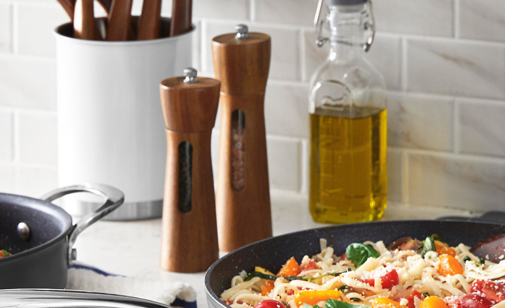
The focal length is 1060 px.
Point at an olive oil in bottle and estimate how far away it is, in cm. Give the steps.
Pixel: (347, 163)
Edges: (345, 222), (349, 107)
Apparent span = √((349 - 345)² + (222 - 107)²) = 115 px
Actual span ≈ 11.3 cm
Distance = focal length × actual span / apparent span = 1060 × 11.3 / 115 = 104.2 cm
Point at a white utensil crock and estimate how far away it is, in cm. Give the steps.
Pixel: (116, 117)
Edges: (111, 219), (118, 41)
Apparent span = √((118 - 111)² + (219 - 41)²) = 178 px
Actual span ≈ 17.5 cm
Distance = focal length × actual span / apparent span = 1060 × 17.5 / 178 = 104.2 cm
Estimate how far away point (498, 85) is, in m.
1.042
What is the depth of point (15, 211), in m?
0.893
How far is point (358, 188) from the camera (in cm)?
103.5
